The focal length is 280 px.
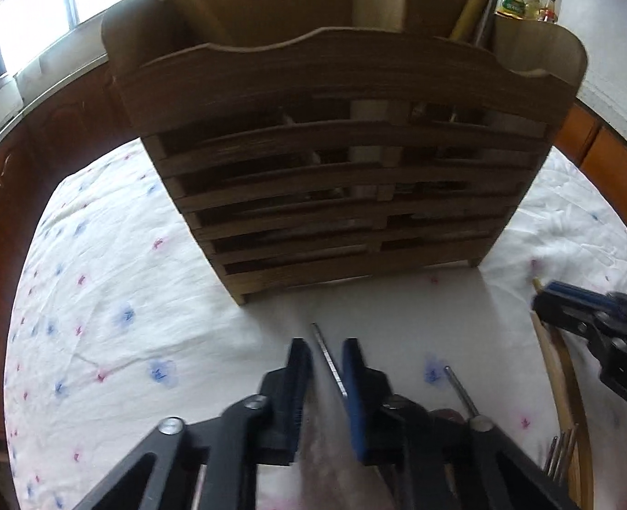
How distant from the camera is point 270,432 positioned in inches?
2.62

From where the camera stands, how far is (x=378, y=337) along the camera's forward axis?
4.89 inches

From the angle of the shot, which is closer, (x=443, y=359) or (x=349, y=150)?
(x=349, y=150)

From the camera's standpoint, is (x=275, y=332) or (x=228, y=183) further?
(x=275, y=332)

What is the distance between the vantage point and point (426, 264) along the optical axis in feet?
0.444

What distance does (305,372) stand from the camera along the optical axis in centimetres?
10.6

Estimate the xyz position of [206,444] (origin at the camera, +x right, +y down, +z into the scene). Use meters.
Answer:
(-0.030, 0.050, 0.060)

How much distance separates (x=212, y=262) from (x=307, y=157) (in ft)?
0.190

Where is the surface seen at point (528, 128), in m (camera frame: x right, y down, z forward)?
(0.074, -0.046, 0.071)

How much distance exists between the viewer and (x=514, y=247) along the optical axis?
0.152 meters

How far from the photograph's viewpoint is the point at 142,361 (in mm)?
120

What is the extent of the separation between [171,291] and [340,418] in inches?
4.34

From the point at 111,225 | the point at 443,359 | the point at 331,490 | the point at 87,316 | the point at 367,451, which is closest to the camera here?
the point at 367,451

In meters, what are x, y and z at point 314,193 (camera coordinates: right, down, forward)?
(0.000, -0.020, 0.092)

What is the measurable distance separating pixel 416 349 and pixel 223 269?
93mm

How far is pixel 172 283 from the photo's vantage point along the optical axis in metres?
0.147

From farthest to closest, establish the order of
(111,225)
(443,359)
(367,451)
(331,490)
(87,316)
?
(111,225)
(87,316)
(443,359)
(331,490)
(367,451)

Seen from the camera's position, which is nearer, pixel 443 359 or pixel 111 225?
pixel 443 359

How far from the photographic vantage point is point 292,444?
2.52 inches

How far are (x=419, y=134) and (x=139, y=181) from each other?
0.233 metres

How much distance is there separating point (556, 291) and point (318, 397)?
0.142 metres

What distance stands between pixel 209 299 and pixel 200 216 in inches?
2.54

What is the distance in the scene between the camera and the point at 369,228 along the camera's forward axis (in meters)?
0.107
